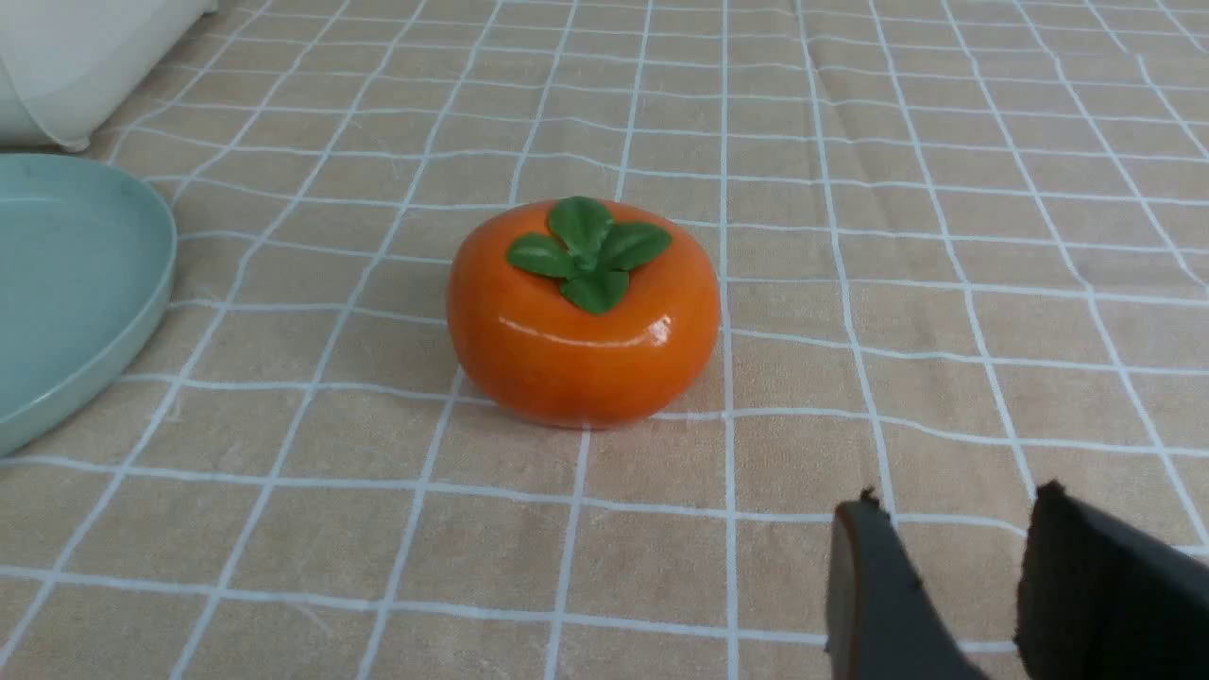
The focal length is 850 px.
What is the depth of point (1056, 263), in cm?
36.1
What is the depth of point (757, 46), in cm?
51.3
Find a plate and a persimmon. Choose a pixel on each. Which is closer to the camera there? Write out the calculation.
Plate: at (86, 218), depth: about 36.2 cm
Persimmon: at (586, 308), depth: about 25.1 cm
Compare the depths: 25.1 < 36.2
Closer: persimmon
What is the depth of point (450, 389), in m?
0.300
